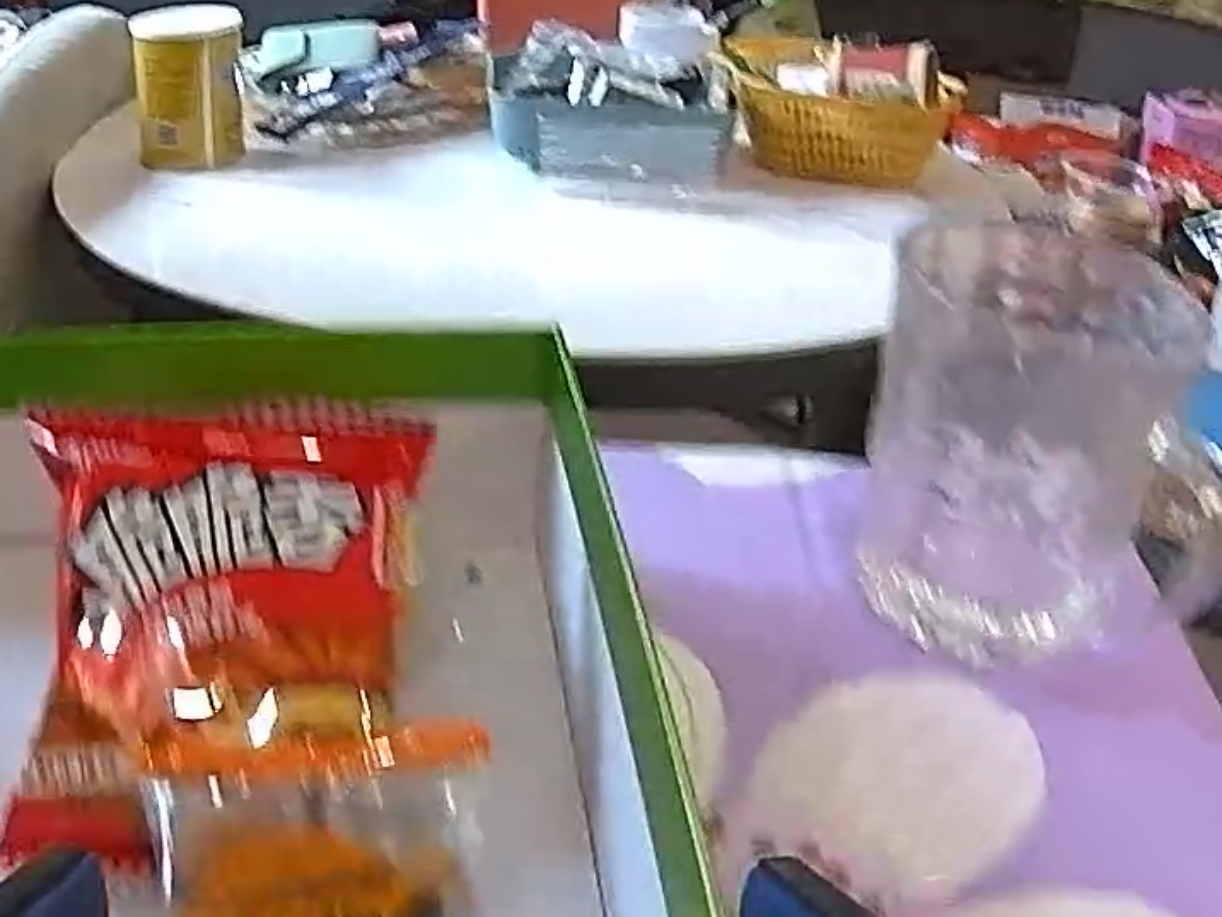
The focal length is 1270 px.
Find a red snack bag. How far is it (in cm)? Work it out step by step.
Pixel: (234, 552)
Endpoints: (59, 627), (393, 653)
Apparent size = √((393 − 59)² + (653 − 627)²) = 335 px
Actual size ≈ 6.9 cm
Distance = focal length × actual size / apparent size = 1270 × 6.9 / 335 = 26.2 cm
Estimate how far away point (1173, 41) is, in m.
2.056
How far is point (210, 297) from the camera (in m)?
0.719
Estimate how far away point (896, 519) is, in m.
0.316
